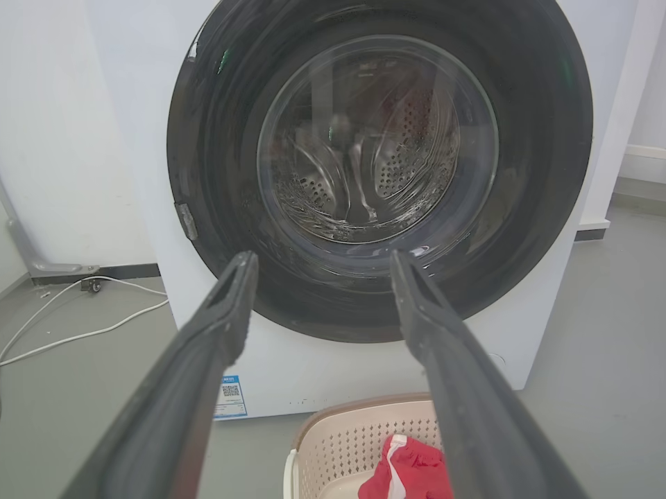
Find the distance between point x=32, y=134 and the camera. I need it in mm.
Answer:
Depth: 896 mm.
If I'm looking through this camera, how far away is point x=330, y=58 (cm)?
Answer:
Somewhere near 37.0 cm.
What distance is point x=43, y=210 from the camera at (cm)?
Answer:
Looks like 100.2 cm.
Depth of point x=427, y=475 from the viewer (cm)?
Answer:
Point x=427, y=475 sits about 46.1 cm away.
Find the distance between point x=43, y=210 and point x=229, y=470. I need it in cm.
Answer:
My estimate is 95.9 cm.
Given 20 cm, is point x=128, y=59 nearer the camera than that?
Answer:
No
